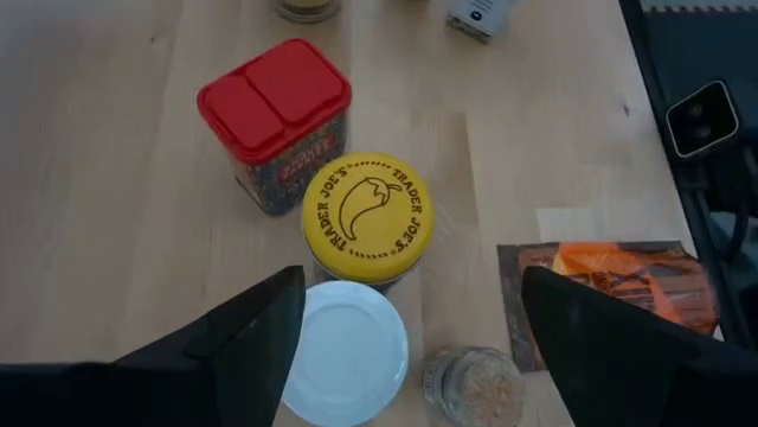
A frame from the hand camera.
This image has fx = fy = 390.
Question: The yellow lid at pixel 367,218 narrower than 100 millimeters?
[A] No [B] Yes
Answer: [B]

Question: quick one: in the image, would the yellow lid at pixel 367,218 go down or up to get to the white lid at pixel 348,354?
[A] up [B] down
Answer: [B]

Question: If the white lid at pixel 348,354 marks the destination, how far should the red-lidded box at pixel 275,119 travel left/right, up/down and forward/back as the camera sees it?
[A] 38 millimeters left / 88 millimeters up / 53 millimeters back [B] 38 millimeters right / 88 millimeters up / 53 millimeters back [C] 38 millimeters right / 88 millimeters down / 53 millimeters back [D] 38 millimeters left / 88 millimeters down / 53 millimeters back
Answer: [C]

